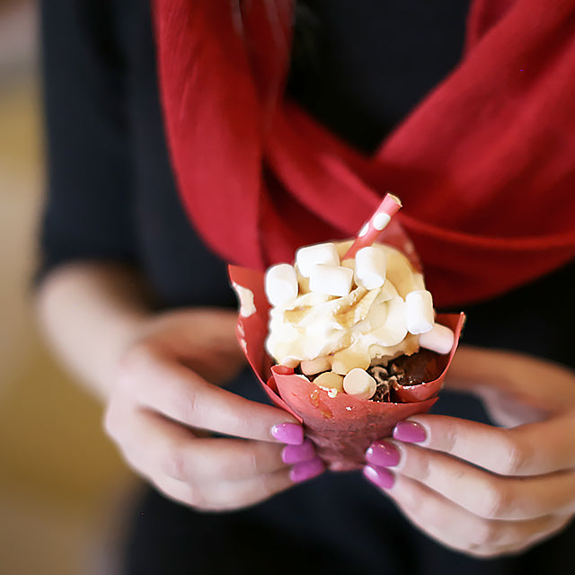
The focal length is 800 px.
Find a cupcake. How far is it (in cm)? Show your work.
Position in the image: (346, 338)
Edges: (335, 243), (359, 464)
Span in pixels = sqrt((359 - 335)^2 + (464 - 243)^2) = 222 px
Physical span: about 8.7 cm
Depth = focal length * physical span / span in pixels = 800 * 8.7 / 222 = 31.4 cm
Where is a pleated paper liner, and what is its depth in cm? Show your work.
Position in the image: (314, 402)
Edges: (236, 329), (393, 426)
Span in pixels = sqrt((393 - 236)^2 + (426 - 329)^2) = 185 px
Physical span: about 7.5 cm
Depth = focal length * physical span / span in pixels = 800 * 7.5 / 185 = 32.4 cm
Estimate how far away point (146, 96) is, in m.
0.446
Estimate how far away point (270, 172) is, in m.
0.394
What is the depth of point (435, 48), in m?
0.418
